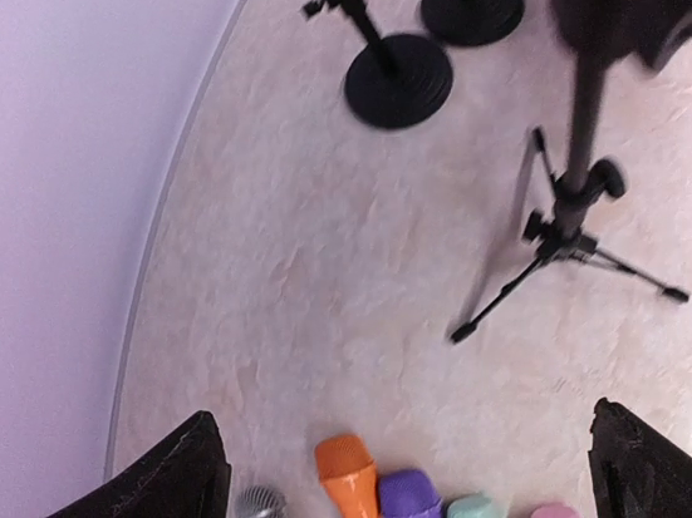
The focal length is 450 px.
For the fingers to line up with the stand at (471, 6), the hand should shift 0.073 meters to the right.
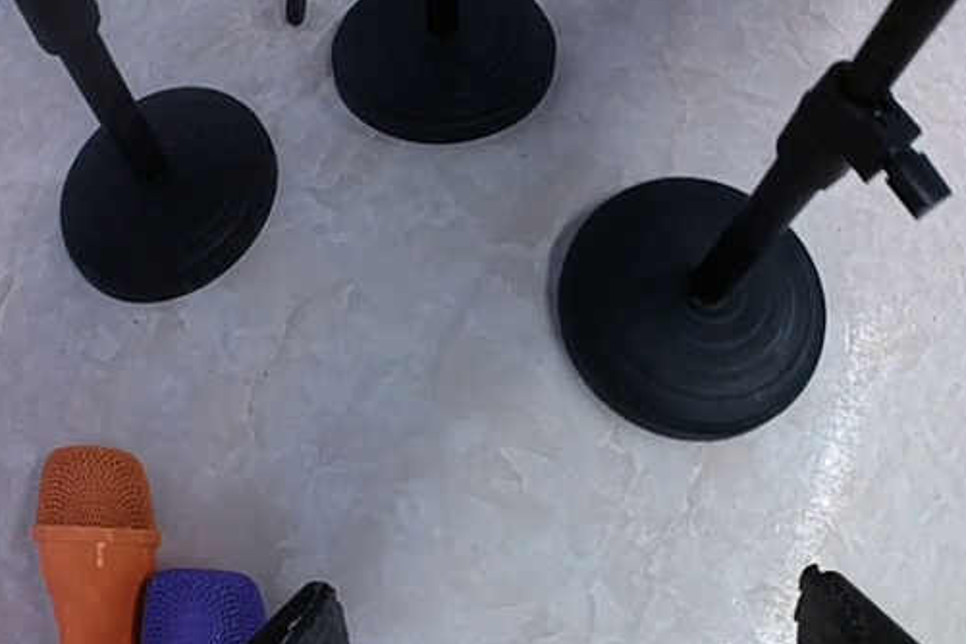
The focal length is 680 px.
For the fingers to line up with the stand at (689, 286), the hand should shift 0.050 meters to the right.
